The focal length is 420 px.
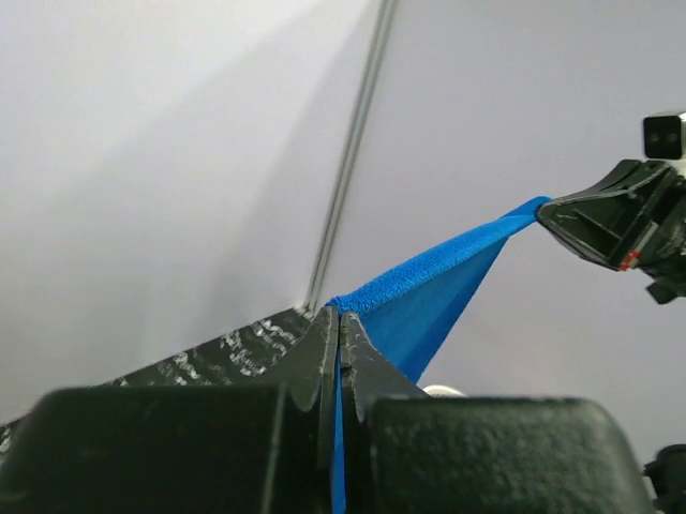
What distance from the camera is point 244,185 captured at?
0.884 metres

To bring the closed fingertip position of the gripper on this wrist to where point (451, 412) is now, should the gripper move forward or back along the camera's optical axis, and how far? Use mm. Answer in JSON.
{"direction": "back", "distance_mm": 116}

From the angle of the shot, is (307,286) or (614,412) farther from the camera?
(307,286)

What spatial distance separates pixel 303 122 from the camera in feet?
3.025

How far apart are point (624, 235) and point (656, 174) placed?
59 mm

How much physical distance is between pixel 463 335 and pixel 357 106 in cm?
61.1

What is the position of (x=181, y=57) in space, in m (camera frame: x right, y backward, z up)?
(-0.258, -0.654, 0.322)

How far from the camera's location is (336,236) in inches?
46.34

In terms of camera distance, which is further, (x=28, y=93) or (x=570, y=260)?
(x=570, y=260)

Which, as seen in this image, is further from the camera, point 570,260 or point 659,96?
point 570,260

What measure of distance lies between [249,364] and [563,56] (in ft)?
3.014

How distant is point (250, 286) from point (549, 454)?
1067 mm

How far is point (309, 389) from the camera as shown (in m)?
0.074

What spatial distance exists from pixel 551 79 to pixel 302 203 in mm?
601

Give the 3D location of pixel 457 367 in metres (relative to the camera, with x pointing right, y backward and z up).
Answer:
(0.274, -1.018, -0.261)

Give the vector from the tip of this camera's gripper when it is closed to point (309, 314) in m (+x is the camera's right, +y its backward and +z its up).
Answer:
(-0.104, -1.100, -0.140)

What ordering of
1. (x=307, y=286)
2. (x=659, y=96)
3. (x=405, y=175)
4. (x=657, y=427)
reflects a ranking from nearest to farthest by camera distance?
(x=659, y=96)
(x=657, y=427)
(x=405, y=175)
(x=307, y=286)

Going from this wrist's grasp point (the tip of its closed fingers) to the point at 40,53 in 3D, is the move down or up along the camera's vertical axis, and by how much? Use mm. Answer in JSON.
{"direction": "up", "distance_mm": 284}

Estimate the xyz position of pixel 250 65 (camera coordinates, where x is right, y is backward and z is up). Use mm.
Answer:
(-171, -752, 353)

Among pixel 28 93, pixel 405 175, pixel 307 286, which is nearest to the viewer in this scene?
pixel 28 93

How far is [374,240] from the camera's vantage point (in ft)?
3.599

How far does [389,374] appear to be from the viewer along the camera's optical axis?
0.279 ft

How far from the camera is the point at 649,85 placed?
2.239ft

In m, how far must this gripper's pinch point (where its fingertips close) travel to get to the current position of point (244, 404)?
0.116

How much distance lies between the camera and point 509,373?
3.073 ft

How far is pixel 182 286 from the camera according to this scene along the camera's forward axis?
893 mm

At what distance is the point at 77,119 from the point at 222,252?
1.318ft
